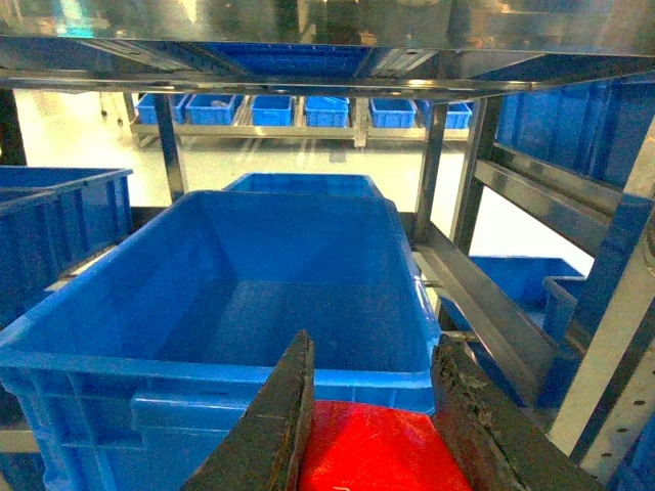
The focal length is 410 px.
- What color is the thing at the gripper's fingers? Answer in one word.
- Red
- What's the z-distance of the dark blue crate at (277, 297) from the camera? Round it.
- 68 centimetres.
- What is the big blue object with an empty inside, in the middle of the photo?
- An empty plastic bin
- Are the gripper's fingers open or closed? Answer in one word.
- Open
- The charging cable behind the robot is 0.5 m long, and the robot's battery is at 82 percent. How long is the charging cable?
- 0.5 m
